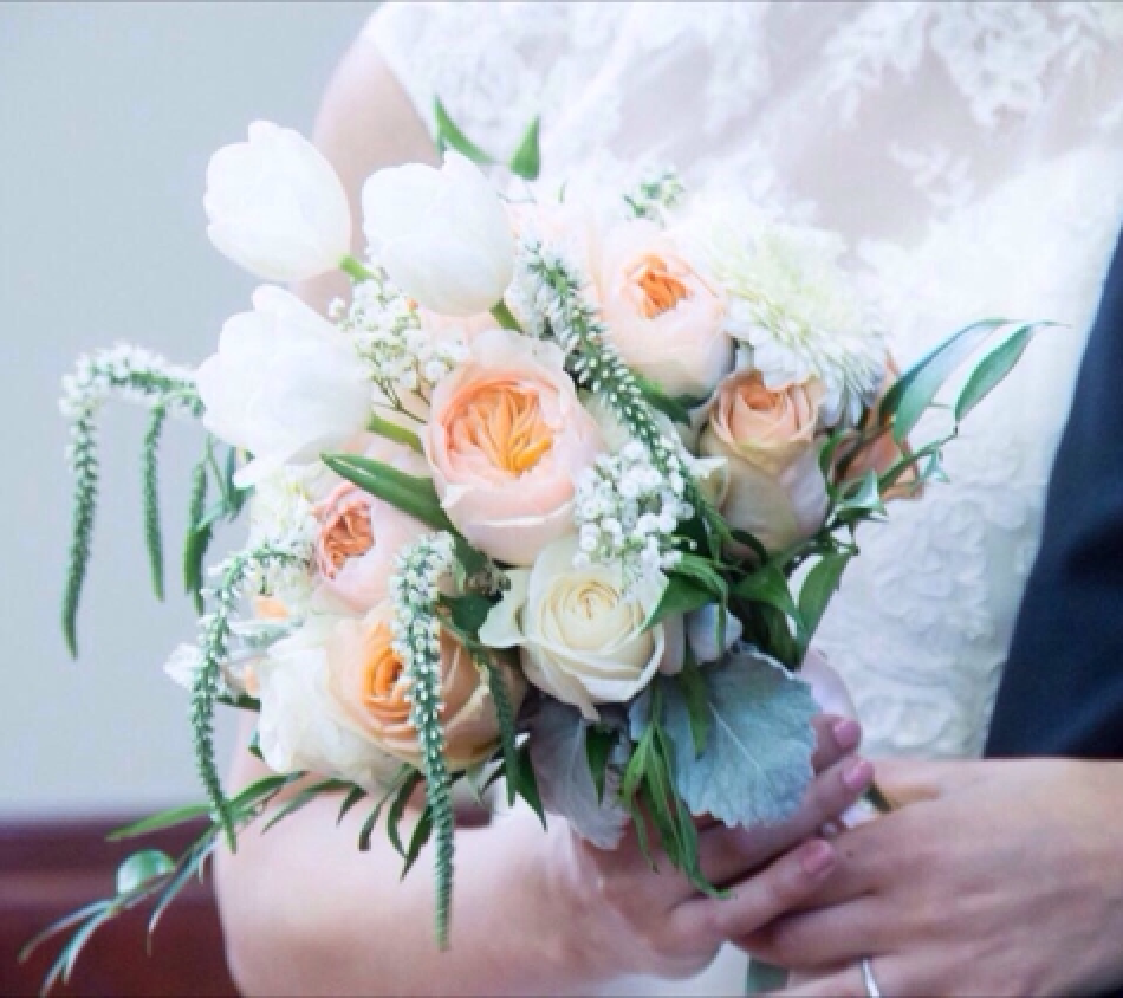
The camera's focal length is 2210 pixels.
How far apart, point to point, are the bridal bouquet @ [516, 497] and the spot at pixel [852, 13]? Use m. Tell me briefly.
Around 0.438 m, point to point.
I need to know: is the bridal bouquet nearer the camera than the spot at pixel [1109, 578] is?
yes
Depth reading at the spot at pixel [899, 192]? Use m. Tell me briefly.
Roughly 1.015 m from the viewpoint.
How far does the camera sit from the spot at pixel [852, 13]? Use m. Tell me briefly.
About 1.034 m from the camera.
